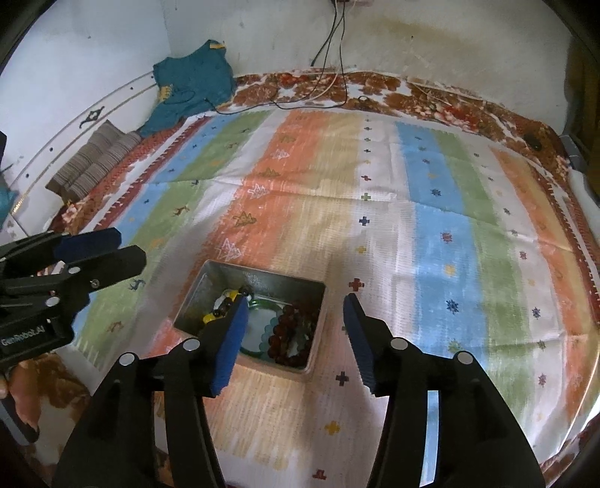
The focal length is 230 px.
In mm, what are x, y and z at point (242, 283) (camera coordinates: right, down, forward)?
(-68, 46, 268)

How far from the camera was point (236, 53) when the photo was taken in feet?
2.64

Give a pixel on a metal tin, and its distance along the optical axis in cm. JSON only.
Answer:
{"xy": [263, 276], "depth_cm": 24.1}

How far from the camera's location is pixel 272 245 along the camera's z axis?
1.095ft

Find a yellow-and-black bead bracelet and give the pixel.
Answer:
(221,306)

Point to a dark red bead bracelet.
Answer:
(291,334)

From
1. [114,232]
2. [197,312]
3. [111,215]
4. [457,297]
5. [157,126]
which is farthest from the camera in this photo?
[157,126]

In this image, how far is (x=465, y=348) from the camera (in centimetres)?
21.0

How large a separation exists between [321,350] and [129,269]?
0.20 m

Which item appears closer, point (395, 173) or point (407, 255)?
point (407, 255)

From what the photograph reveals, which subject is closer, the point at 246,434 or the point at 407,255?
the point at 246,434

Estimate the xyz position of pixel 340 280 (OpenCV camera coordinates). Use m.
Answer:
(0.052, 0.044, 0.288)

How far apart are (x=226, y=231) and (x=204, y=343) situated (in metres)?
0.29

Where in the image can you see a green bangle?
(259, 351)

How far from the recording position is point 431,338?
226mm

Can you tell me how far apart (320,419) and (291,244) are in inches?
9.18

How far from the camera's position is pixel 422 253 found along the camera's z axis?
301mm

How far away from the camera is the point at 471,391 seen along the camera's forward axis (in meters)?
0.05

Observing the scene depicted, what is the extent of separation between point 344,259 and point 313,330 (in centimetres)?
10.8

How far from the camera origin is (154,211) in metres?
0.40

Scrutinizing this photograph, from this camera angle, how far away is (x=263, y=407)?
193 millimetres
